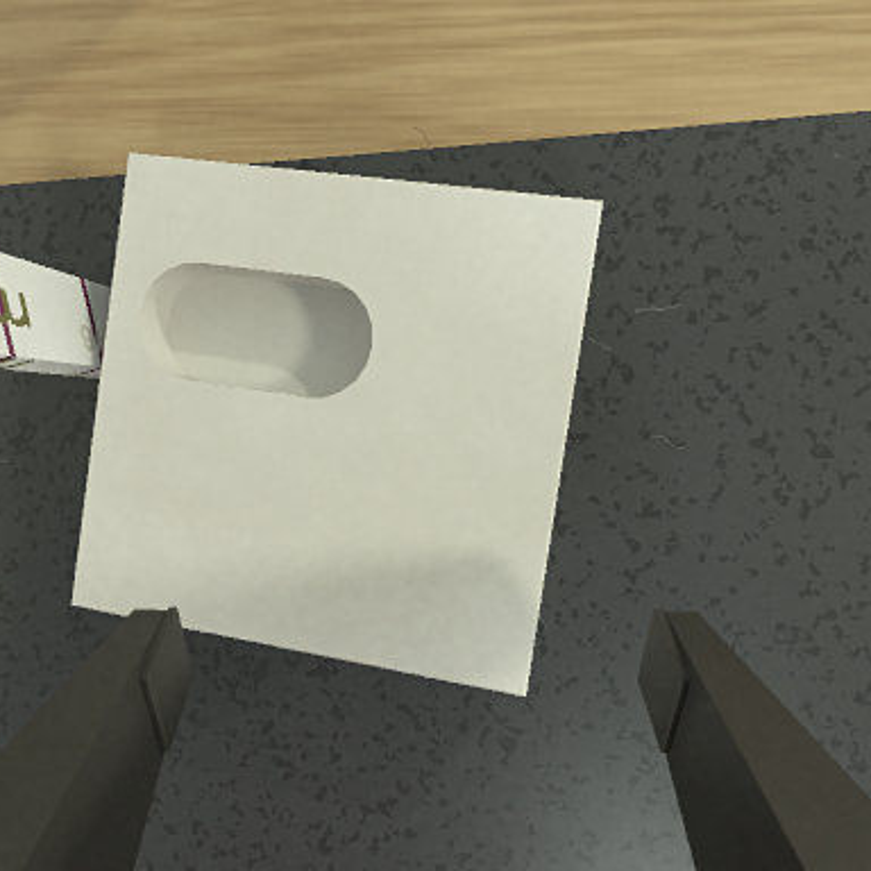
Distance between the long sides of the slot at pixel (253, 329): 2.5 cm
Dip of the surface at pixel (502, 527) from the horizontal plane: 0°
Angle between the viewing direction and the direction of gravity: 7°
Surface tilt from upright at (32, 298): 0°
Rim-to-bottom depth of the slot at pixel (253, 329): 1.2 cm
